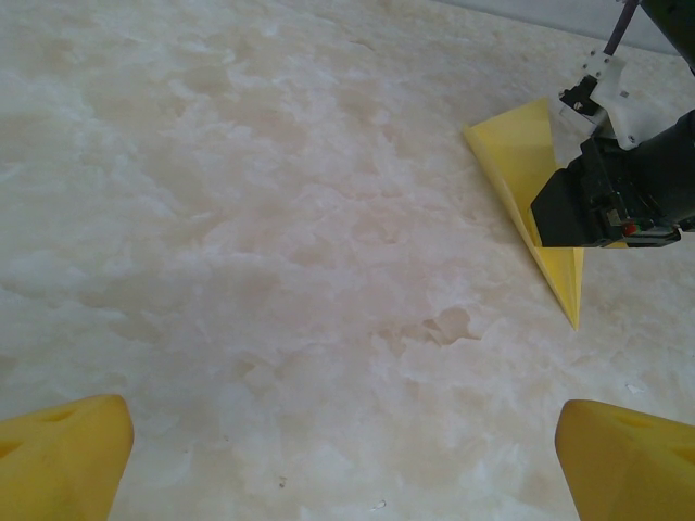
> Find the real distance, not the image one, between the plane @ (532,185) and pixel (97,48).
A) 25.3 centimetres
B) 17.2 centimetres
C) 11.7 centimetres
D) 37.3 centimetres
D
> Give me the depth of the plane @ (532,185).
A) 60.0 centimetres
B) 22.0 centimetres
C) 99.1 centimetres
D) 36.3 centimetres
D
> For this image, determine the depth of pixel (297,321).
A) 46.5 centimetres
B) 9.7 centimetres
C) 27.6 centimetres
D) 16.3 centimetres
C
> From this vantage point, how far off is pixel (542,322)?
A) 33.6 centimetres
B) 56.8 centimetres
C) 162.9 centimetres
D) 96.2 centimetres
A
